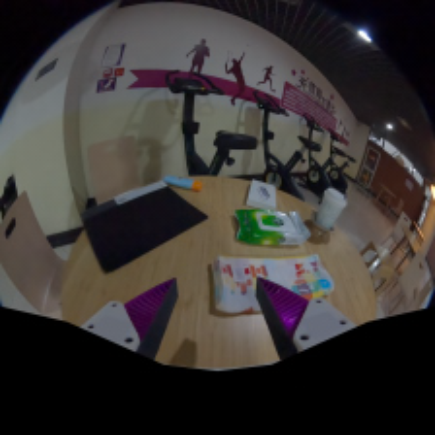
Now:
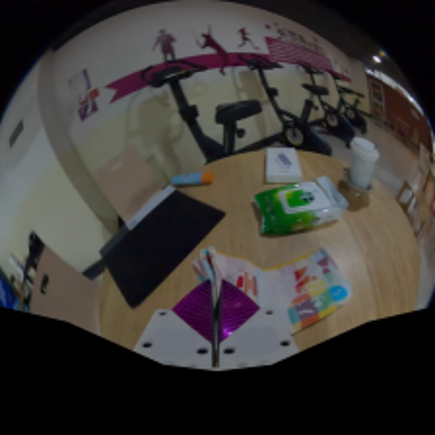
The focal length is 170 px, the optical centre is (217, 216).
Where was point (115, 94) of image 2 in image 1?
[135, 82]
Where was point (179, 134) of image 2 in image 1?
[171, 144]
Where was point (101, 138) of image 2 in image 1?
[105, 118]
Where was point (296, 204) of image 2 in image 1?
[268, 224]
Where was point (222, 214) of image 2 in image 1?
[205, 217]
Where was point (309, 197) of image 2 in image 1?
[280, 222]
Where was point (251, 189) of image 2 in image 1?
[232, 206]
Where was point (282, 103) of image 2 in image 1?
[273, 148]
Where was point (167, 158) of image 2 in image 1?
[153, 162]
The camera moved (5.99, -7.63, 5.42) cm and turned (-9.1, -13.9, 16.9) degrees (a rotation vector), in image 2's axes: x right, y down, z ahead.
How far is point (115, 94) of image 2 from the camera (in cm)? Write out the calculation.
Same point in image 1: (135, 82)
Lens distortion: too large to triangulate
Depth by eye ≈ 104.2 cm
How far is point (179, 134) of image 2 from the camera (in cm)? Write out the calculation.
Same point in image 1: (171, 144)
Lens distortion: too large to triangulate
Depth by eye ≈ 169.4 cm
